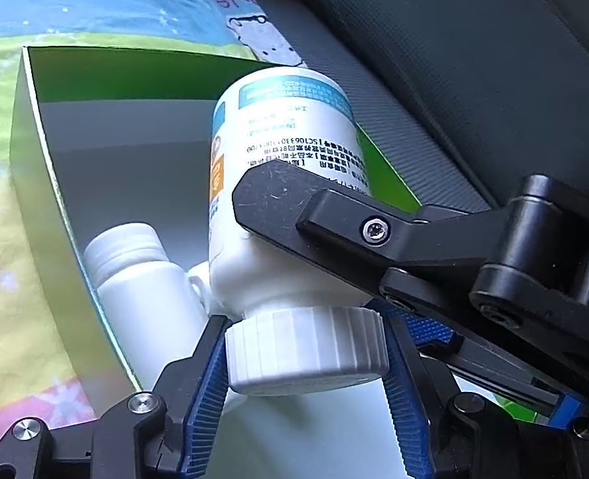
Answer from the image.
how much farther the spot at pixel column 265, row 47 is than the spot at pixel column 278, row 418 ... 9.7 in
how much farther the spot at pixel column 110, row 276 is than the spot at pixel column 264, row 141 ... 1.2 in
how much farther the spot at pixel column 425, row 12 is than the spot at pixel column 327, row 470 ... 14.7 in
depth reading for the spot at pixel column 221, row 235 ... 4.0 in
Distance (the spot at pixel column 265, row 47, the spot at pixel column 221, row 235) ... 15.7 in
